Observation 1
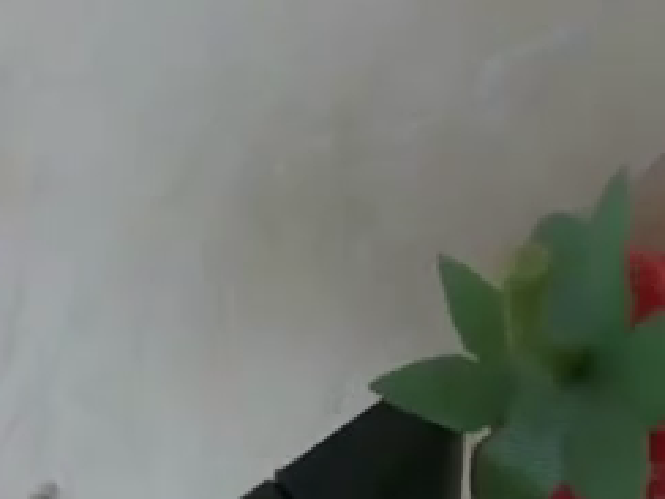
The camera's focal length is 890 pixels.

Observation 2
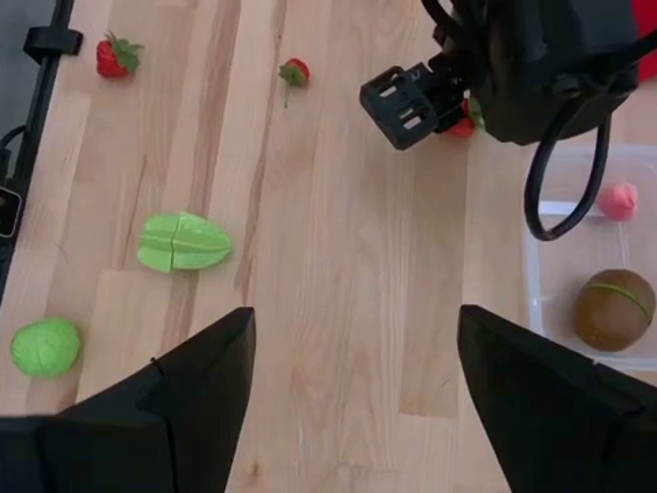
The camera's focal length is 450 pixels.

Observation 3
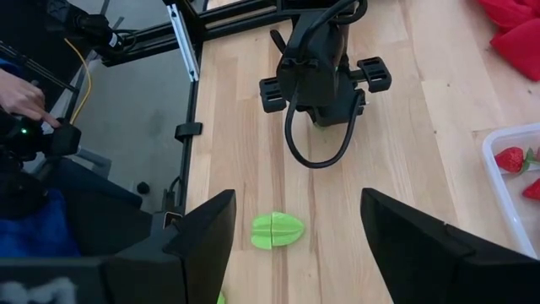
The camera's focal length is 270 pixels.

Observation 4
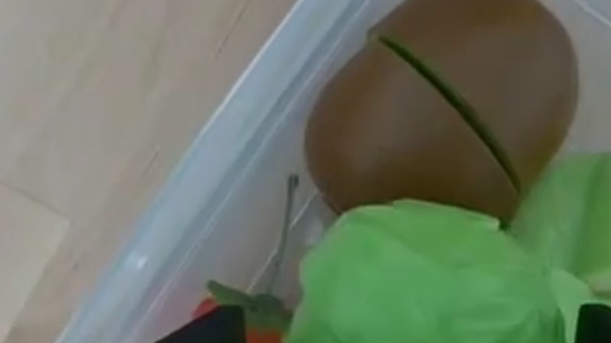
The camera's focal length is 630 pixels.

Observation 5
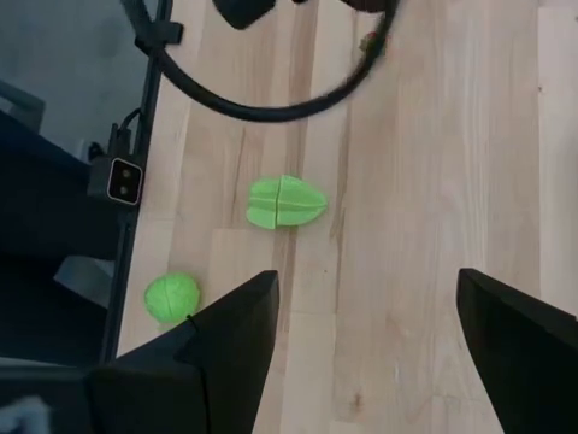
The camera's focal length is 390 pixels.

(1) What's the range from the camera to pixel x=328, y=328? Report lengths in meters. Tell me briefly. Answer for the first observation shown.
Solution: Measured from the camera, pixel x=328, y=328 is 0.120 m away.
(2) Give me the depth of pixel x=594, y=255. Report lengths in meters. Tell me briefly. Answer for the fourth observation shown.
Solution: The z-distance from the camera to pixel x=594, y=255 is 0.125 m.
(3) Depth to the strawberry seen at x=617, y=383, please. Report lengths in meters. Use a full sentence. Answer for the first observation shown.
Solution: The range from the camera to the strawberry seen at x=617, y=383 is 0.093 m.
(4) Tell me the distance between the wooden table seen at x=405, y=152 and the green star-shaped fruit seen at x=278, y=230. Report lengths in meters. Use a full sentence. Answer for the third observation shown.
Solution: The distance of the wooden table seen at x=405, y=152 from the green star-shaped fruit seen at x=278, y=230 is about 0.223 m.
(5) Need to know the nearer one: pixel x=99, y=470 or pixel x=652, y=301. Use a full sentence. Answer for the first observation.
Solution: Pixel x=99, y=470 and pixel x=652, y=301 differ in depth, and the closer of them is pixel x=652, y=301.
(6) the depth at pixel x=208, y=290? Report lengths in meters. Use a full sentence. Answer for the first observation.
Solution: Seen from the camera, pixel x=208, y=290 lies at a depth of 0.122 m.
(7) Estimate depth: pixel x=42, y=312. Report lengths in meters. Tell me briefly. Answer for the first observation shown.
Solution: Pixel x=42, y=312 appears at a camera distance of 0.128 m.
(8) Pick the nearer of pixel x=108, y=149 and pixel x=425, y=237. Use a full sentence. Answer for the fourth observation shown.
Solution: Comparing pixel x=108, y=149 and pixel x=425, y=237, the smaller distance from the camera belongs to pixel x=425, y=237.
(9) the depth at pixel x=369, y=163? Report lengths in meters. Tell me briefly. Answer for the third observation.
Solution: The depth of pixel x=369, y=163 is 0.420 m.
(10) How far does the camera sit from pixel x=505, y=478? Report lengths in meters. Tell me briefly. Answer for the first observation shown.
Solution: From the lens, pixel x=505, y=478 is about 0.094 m away.
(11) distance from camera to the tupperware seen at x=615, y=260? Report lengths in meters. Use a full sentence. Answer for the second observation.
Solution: The z-distance from the camera to the tupperware seen at x=615, y=260 is 0.388 m.
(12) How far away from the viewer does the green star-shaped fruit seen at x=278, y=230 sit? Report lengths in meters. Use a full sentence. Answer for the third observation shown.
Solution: In camera coordinates, the green star-shaped fruit seen at x=278, y=230 has a depth of 0.388 m.
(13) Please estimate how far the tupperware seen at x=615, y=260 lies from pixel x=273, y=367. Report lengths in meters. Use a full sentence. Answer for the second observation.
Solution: Between the tupperware seen at x=615, y=260 and pixel x=273, y=367, the distance is 0.308 m.
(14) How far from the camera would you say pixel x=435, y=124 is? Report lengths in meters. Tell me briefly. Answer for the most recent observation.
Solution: The camera is separated from pixel x=435, y=124 by 0.386 m.
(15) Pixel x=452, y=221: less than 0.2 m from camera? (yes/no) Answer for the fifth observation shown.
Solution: no
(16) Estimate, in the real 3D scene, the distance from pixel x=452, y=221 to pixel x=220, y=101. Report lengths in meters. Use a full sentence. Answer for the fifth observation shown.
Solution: The direct distance between pixel x=452, y=221 and pixel x=220, y=101 works out to 0.283 m.
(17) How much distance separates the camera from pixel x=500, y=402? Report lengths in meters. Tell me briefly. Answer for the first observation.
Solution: From the lens, pixel x=500, y=402 is about 0.098 m away.
